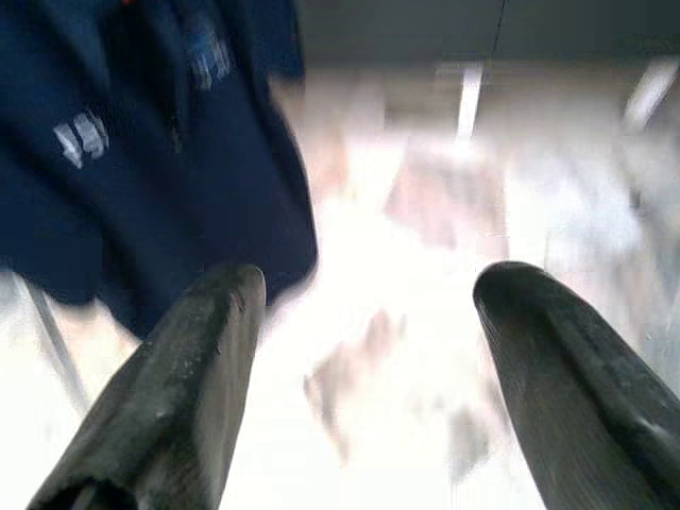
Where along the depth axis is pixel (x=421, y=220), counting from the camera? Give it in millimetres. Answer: Approximately 984 millimetres.
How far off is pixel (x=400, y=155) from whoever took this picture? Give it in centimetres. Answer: 109.7 centimetres or so.
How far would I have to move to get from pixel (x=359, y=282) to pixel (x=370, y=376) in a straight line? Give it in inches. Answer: 8.0 inches
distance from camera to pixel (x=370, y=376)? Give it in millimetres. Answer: It's about 809 millimetres away.
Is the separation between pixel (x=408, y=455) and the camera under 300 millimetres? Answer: No.
